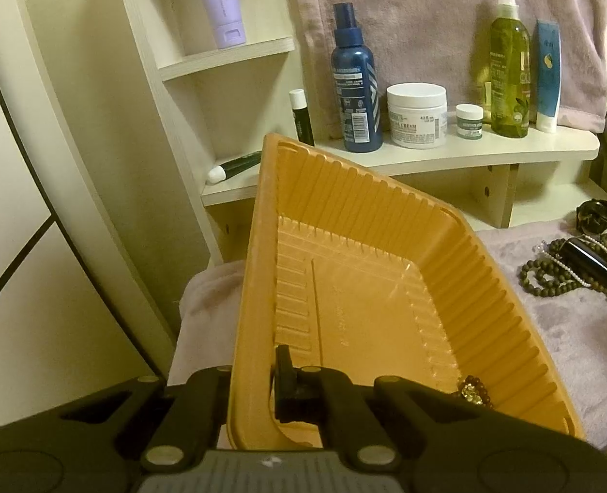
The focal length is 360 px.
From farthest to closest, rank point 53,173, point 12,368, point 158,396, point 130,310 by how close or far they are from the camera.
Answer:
point 130,310 > point 53,173 > point 12,368 > point 158,396

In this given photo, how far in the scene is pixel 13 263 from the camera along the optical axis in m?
0.32

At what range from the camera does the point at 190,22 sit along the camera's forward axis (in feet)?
1.03

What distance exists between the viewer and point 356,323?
267mm

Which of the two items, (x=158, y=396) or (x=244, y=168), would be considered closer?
(x=158, y=396)

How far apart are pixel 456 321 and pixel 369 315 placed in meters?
0.08

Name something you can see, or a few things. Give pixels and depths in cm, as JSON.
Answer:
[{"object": "tilted orange tray", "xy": [377, 268], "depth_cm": 32.8}]

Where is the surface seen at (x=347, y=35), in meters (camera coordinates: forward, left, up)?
(0.300, -0.045, 0.203)

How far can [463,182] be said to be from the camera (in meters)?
0.43

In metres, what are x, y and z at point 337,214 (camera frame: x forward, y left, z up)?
(0.330, -0.032, 0.029)

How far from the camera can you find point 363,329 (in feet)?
0.87

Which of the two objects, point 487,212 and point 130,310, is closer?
point 487,212

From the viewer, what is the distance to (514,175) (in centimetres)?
34.3

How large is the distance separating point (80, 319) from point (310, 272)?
1.173 ft

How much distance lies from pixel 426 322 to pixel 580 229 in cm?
25.5

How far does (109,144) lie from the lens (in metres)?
0.40

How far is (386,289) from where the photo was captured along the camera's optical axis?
1.016 feet

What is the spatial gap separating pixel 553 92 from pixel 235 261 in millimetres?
431
